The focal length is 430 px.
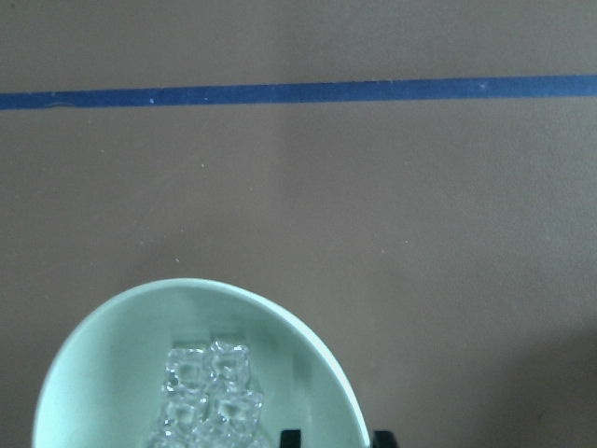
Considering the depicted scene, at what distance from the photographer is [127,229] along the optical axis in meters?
0.23

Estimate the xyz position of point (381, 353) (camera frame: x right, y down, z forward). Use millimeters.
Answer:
(39, 62, 205)

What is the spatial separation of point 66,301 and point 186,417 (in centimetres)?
9.2

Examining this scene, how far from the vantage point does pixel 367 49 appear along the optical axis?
21.7 cm

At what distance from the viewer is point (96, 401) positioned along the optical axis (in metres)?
0.20

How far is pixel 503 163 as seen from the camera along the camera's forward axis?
203 mm

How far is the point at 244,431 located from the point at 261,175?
0.12 m

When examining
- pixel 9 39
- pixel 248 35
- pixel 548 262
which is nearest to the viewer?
pixel 548 262

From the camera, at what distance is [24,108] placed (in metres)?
0.25

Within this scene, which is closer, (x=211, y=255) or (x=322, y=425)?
(x=322, y=425)

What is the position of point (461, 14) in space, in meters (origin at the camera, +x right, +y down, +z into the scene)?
(0.079, -0.102, 0.211)

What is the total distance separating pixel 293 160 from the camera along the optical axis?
0.719 ft

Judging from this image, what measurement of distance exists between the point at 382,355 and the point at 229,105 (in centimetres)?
14.7

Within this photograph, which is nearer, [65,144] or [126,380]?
[126,380]

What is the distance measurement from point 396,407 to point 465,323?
0.05 metres

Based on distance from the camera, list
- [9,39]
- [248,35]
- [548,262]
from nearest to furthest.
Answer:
1. [548,262]
2. [248,35]
3. [9,39]

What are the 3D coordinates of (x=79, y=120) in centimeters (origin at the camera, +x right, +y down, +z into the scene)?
(-12.3, -5.7, 24.0)

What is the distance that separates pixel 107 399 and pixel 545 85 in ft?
0.83

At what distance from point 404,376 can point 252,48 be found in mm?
182

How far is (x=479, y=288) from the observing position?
0.20 m

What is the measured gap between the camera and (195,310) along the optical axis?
204mm

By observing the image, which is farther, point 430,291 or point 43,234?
point 43,234

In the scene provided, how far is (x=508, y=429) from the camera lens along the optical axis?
0.19 m
